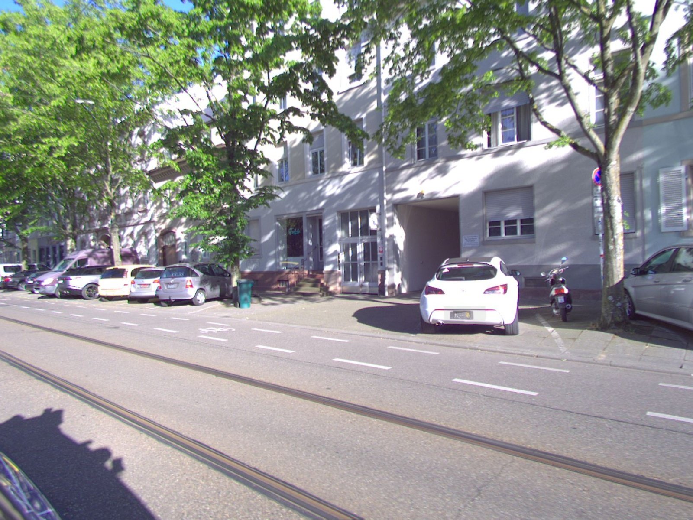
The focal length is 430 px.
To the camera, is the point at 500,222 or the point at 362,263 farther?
the point at 362,263

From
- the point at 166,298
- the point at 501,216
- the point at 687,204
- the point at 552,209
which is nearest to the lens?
the point at 687,204

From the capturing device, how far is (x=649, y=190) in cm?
1107

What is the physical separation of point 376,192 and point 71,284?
51.9 ft

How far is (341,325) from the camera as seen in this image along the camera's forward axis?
10.5 meters

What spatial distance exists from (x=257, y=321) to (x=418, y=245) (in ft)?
27.7

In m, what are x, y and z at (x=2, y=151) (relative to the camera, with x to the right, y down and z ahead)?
(-21.21, -6.49, 26.96)

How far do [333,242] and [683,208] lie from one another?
12.0m

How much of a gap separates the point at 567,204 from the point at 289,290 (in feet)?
40.9

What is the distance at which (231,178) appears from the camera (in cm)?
1508

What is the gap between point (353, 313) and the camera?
41.9 ft

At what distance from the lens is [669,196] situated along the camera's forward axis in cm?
1086

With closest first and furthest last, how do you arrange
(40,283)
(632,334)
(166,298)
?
(632,334)
(166,298)
(40,283)

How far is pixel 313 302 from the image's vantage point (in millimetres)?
16354

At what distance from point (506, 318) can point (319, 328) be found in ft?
14.5

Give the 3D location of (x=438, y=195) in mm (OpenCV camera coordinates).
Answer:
(3248, -2218, 15191)

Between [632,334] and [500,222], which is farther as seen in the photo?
[500,222]

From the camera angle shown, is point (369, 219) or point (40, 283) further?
point (40, 283)

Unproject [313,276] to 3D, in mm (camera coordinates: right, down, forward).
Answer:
(-1469, 736, 19505)

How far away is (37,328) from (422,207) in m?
13.5

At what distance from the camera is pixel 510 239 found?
13736 millimetres

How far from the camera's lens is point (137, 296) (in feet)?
57.3

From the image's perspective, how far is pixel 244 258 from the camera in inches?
581
